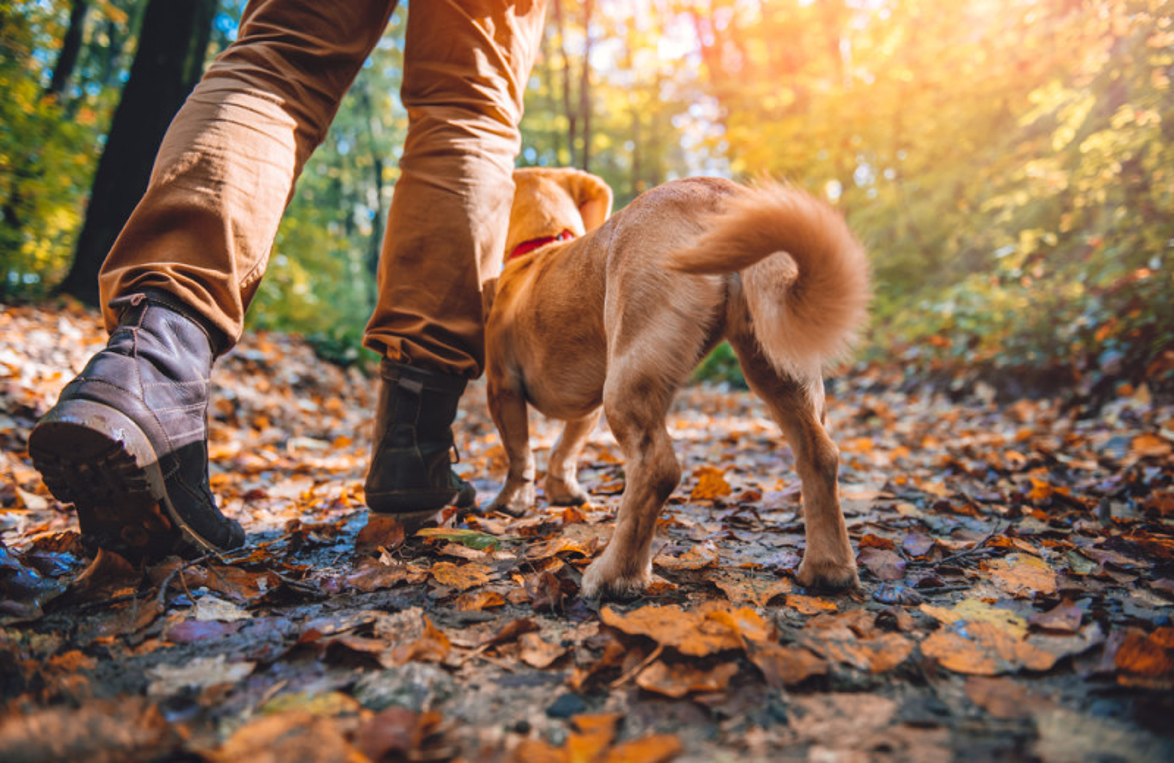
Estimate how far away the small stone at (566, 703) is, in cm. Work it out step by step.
Endpoints: (546, 713), (583, 699)
Physical size ≈ 2.6 cm
Size in the image = sqrt((583 - 546)^2 + (713 - 699)^2) = 40 px
Focal length ≈ 870 px
Distance = focal length * physical size / size in the image = 870 * 2.6 / 40 = 56.5 cm
